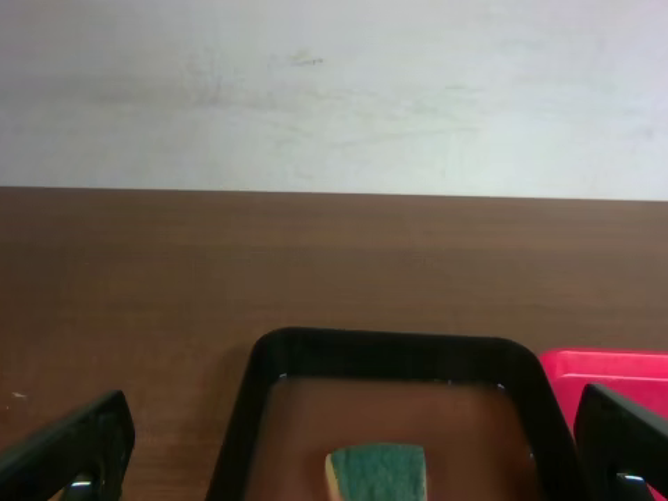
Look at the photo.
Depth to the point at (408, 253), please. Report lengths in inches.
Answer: From the lens, the point at (408, 253) is about 19.0 inches away.
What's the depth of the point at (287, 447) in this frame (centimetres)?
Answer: Seen from the camera, the point at (287, 447) lies at a depth of 27.5 centimetres.
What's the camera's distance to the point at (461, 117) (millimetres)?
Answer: The distance between the lens and the point at (461, 117) is 567 millimetres.
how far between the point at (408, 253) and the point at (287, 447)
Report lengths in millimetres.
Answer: Between the point at (408, 253) and the point at (287, 447), the distance is 262 millimetres.
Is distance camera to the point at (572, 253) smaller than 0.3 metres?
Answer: no
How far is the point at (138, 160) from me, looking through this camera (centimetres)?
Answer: The depth of the point at (138, 160) is 60.1 centimetres.
